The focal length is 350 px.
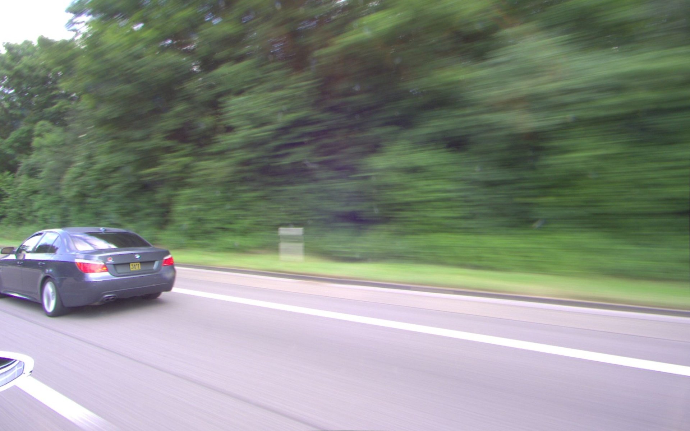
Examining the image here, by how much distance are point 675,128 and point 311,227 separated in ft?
35.5

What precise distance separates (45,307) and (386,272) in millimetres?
7327

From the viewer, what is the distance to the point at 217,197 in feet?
53.9

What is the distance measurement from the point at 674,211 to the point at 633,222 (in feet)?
3.17

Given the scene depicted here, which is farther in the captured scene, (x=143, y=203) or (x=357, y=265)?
(x=143, y=203)

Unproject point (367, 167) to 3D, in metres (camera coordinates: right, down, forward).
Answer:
(0.75, -1.83, 12.27)

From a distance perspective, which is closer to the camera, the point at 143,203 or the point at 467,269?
the point at 467,269

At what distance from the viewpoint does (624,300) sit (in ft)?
20.9

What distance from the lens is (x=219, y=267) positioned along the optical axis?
12.0m

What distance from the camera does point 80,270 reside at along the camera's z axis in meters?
5.36

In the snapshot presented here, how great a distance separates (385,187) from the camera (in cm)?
1181

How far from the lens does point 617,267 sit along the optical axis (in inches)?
320

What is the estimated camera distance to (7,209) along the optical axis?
110 ft

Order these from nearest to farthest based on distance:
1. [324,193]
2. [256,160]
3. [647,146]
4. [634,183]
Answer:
[634,183], [647,146], [324,193], [256,160]

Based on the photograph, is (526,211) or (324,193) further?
(324,193)

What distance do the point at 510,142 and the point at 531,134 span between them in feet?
2.11

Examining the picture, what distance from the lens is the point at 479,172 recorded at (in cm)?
1036

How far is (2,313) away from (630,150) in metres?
13.5

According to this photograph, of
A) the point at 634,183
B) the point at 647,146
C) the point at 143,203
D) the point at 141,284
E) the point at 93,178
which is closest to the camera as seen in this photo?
the point at 141,284

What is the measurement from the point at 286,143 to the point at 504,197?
28.1 ft

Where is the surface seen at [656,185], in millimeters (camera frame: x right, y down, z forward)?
(7225, -821, 8207)

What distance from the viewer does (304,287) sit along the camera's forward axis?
27.8 ft

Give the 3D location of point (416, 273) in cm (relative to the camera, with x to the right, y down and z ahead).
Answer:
(181, 125, 900)
